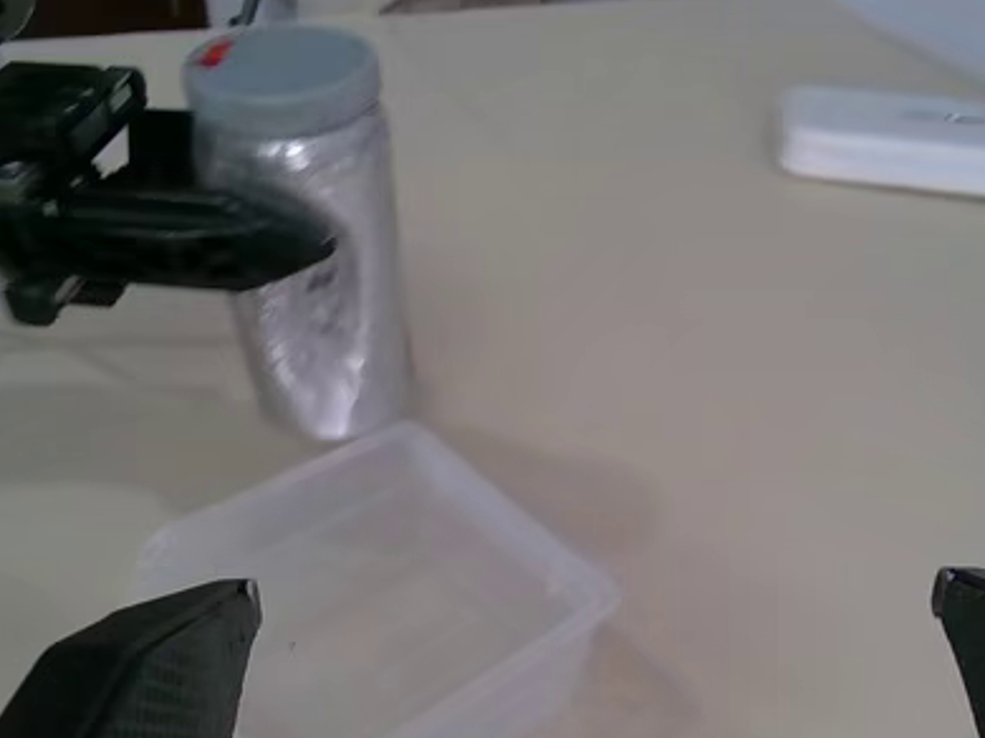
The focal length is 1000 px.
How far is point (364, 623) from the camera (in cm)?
33.2
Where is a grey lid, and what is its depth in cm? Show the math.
Location: (296, 79)
Edge pixels: (185, 80), (380, 80)
Apparent size = 380 - 185 = 195 px
Real size ≈ 5.7 cm
Depth = focal length · real size / apparent size = 1000 · 5.7 / 195 = 29.2 cm
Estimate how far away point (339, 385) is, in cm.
36.8
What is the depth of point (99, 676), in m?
0.073
